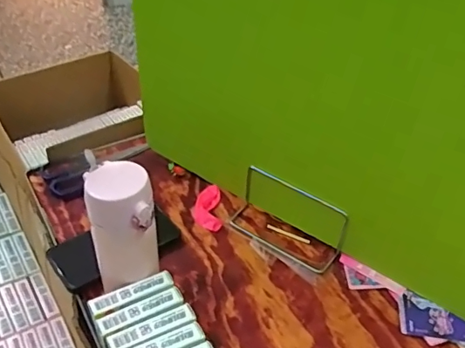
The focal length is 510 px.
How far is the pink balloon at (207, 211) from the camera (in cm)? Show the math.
Endpoints: (210, 184), (213, 232)
Actual size ≈ 6.9 cm
Apparent size = √((213 - 210)² + (232 - 184)²) = 48 px
Distance = focal length · actual size / apparent size = 510 · 6.9 / 48 = 73.3 cm
